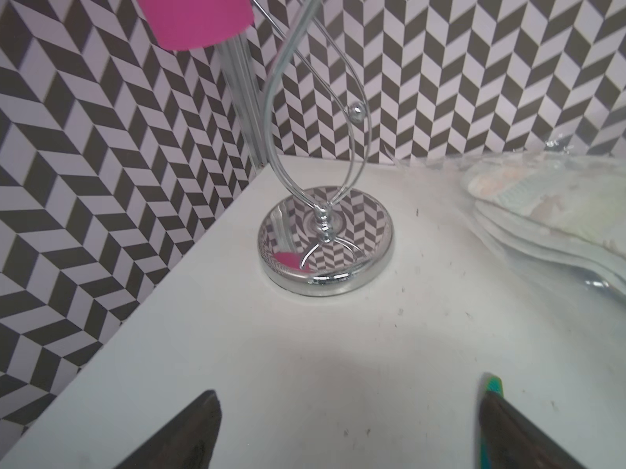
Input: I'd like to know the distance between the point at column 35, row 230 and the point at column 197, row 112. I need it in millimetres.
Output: Close to 221 mm.
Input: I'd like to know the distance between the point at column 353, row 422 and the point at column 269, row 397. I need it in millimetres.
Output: Close to 64 mm.
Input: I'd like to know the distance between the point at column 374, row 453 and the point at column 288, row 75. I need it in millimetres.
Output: Close to 426 mm.
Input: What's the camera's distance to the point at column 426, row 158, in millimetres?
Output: 400 mm from the camera.
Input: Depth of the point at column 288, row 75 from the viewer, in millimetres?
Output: I'd estimate 393 mm.
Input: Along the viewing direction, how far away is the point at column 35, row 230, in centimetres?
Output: Close to 23.9 cm.
